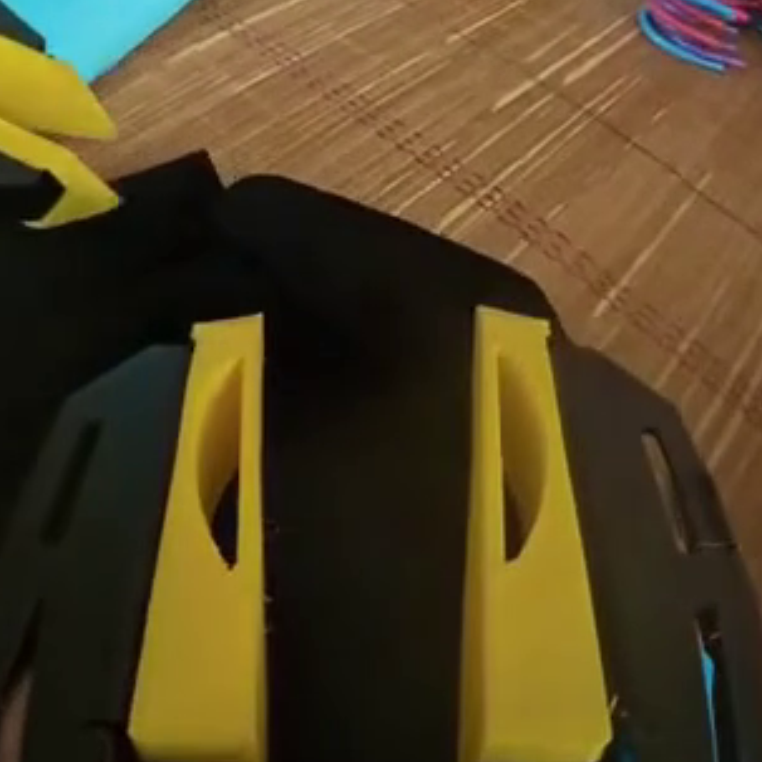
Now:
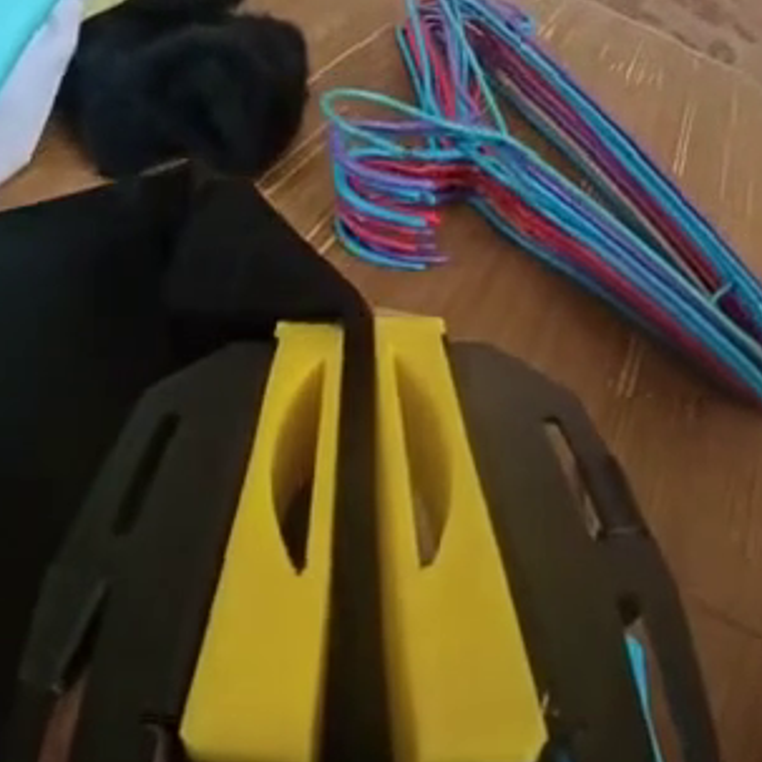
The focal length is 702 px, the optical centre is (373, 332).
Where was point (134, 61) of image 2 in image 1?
out of view
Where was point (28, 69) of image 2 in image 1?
out of view
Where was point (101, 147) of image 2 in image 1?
out of view
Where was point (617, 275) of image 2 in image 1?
out of view
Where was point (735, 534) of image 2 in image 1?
out of view
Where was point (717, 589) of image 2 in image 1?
out of view
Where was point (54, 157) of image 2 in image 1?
out of view
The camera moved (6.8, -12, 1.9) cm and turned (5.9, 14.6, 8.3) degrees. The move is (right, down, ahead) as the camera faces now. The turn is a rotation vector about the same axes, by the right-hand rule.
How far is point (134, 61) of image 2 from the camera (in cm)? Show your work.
In image 1: out of view, so can't triangulate
Estimated depth ≈ 48.8 cm
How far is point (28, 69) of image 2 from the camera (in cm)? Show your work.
In image 1: out of view, so can't triangulate
Estimated depth ≈ 48.4 cm
